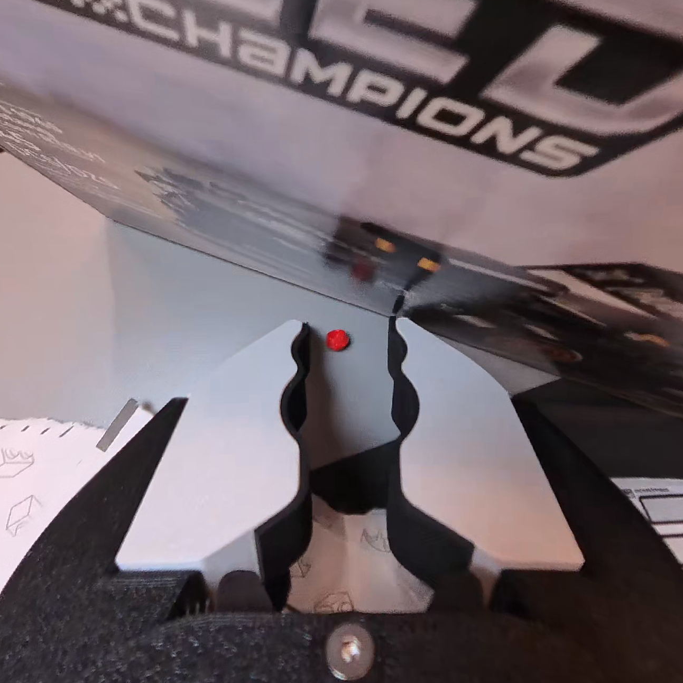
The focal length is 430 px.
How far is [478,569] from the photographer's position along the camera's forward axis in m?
0.062

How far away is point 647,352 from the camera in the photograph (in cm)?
8.5

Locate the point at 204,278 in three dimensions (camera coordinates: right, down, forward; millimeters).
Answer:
(-48, -22, 151)

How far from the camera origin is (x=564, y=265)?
0.200 feet

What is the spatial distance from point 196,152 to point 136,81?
1.5 centimetres

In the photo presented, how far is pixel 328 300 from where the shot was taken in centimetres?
15.1

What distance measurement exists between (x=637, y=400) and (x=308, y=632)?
13.3 centimetres

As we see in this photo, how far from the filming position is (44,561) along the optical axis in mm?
63

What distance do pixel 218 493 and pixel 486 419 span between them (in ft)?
0.178

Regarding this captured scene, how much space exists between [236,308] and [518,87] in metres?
0.126

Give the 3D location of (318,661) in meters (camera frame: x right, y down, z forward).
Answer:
(-0.003, 0.037, 0.048)

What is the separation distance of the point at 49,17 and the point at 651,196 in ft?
0.219

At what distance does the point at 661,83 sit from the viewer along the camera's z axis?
3.0cm

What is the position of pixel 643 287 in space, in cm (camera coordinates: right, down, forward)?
(4.2, -0.7, 5.9)

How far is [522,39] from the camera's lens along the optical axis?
0.030 meters

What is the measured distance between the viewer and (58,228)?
0.504 feet

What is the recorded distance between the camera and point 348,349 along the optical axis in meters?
0.147
